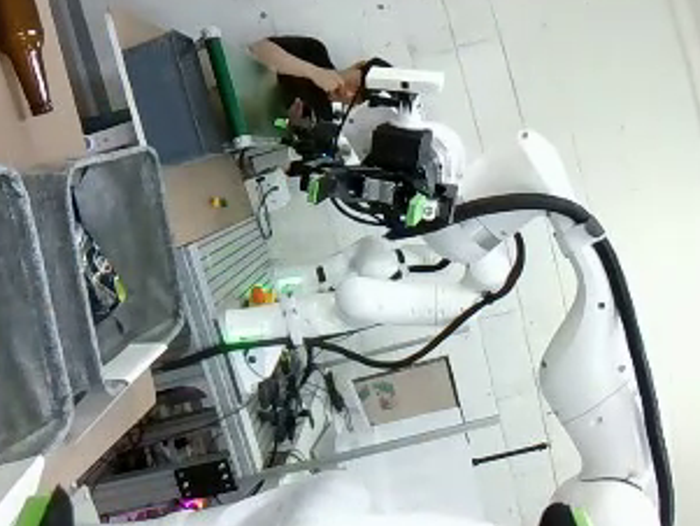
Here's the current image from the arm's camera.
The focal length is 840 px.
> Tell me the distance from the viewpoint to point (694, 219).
Roughly 3.22 metres.
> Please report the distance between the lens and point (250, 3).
Roughly 3.10 metres.
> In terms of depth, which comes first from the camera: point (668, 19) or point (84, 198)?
Point (84, 198).
